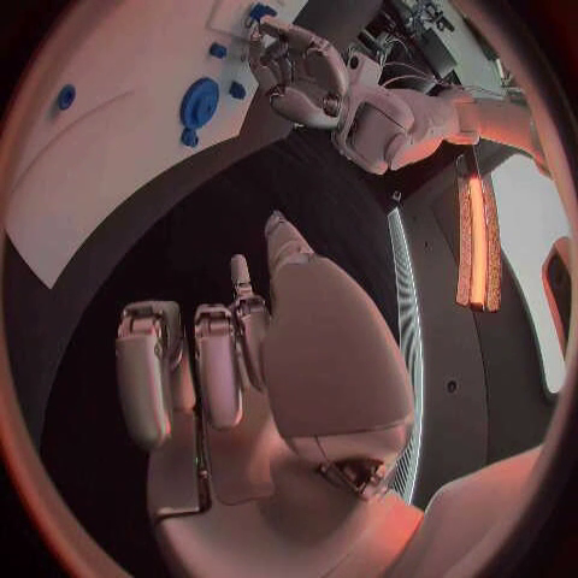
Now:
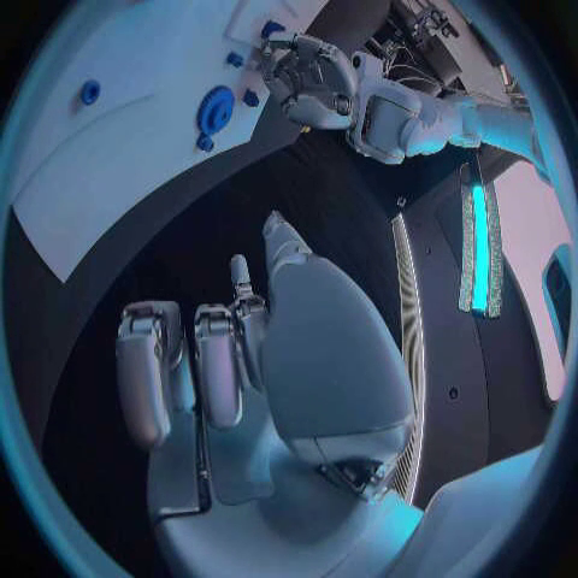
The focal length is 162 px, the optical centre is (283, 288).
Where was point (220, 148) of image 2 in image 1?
[206, 143]
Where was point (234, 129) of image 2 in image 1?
[220, 123]
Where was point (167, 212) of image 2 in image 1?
[154, 211]
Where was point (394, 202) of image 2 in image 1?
[390, 196]
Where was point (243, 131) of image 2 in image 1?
[231, 125]
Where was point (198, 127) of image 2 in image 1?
[181, 121]
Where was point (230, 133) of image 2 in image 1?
[216, 127]
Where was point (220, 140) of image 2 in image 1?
[206, 134]
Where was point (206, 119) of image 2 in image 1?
[189, 113]
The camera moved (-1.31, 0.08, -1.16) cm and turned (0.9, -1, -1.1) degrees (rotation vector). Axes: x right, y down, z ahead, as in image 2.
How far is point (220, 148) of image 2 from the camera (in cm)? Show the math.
In image 1: (206, 143)
Lens distortion: too large to triangulate
Depth ≈ 24.9 cm
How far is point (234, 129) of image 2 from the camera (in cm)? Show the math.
In image 1: (220, 123)
Lens distortion: too large to triangulate
Depth ≈ 23.8 cm
